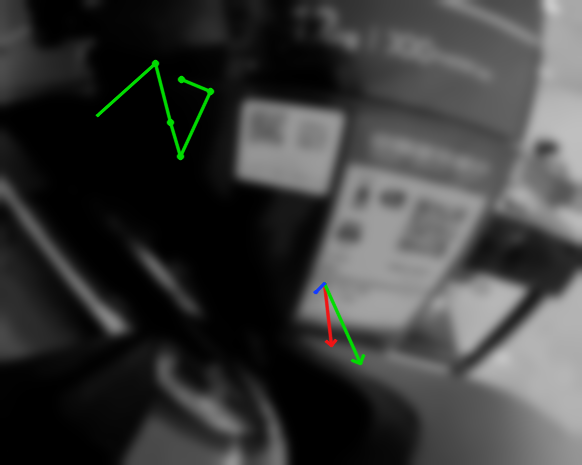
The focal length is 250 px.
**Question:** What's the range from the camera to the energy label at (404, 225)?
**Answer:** 103 mm from the camera.

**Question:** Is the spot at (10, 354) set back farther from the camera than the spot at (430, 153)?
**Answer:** yes

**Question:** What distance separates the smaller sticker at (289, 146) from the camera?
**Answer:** 90 mm.

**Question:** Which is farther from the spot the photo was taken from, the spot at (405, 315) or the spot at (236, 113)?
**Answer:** That's the spot at (405, 315).

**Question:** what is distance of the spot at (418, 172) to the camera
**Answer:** Close to 92 mm.

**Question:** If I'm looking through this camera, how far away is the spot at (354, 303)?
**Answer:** The camera is 130 mm from the spot at (354, 303).

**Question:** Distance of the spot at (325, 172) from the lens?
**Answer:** Roughly 95 mm from the viewpoint.

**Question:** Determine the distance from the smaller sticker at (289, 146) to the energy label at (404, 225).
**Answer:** ~56 mm

